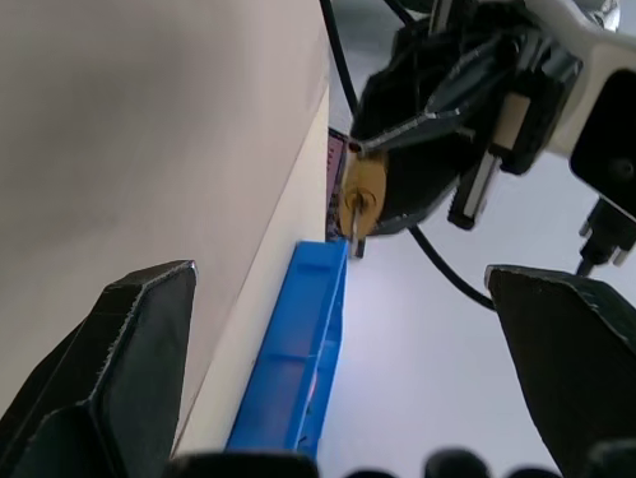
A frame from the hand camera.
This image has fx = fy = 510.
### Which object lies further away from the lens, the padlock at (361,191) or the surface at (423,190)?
the surface at (423,190)

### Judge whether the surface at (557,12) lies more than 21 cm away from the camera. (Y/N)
N

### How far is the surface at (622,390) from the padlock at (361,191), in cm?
6.7 cm

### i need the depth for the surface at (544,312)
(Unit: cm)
8.3 cm

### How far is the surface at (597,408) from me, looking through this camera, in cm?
6.9 cm

